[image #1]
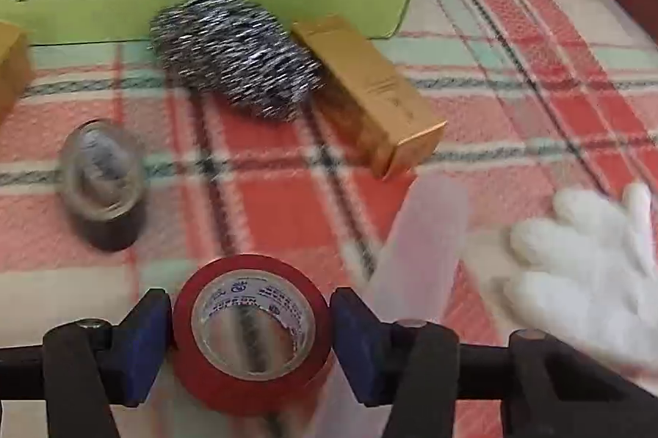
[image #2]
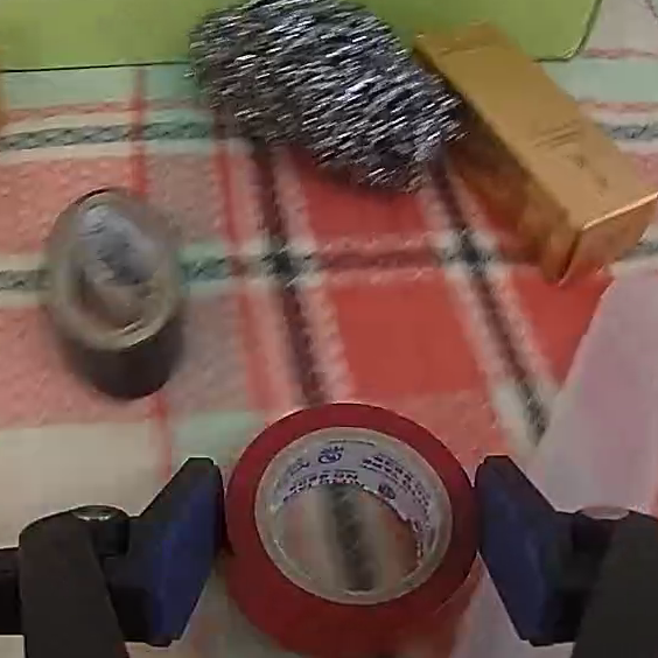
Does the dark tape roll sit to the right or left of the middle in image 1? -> Left.
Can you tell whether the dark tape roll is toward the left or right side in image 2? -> Left.
